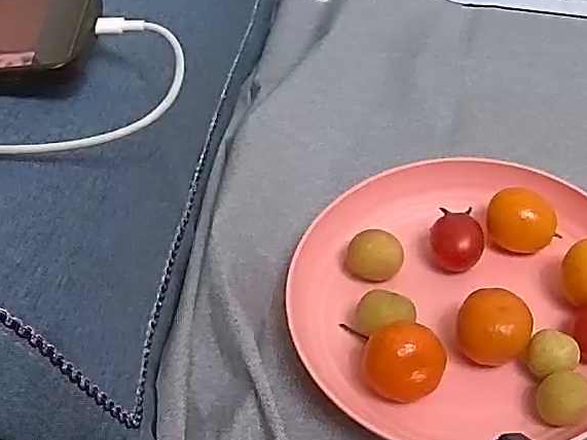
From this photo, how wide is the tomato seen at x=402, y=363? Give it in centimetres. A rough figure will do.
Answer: approximately 4 centimetres
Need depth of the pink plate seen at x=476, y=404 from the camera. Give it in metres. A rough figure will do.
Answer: approximately 0.36 metres
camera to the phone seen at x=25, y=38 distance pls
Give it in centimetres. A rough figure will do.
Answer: approximately 33 centimetres
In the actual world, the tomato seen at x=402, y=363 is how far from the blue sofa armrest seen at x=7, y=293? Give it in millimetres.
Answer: approximately 180 millimetres
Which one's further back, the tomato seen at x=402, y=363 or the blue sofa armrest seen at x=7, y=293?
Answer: the tomato
